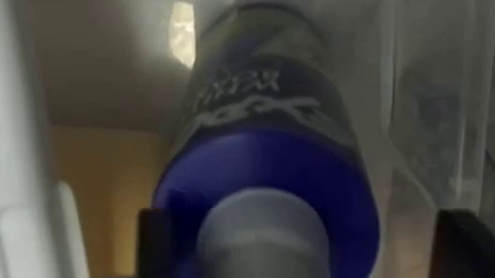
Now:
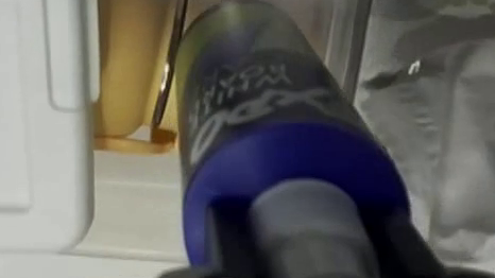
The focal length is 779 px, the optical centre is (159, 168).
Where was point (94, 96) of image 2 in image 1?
out of view
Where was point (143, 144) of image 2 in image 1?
out of view
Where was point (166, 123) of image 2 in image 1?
out of view
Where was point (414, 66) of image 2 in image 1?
out of view
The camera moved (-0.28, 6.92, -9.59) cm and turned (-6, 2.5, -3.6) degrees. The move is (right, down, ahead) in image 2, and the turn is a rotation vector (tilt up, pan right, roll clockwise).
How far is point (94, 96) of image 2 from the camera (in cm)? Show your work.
Same point in image 1: out of view, so can't triangulate
Depth by eye ≈ 31.5 cm
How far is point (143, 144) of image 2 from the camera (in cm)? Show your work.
Same point in image 1: out of view, so can't triangulate
Depth by eye ≈ 36.7 cm
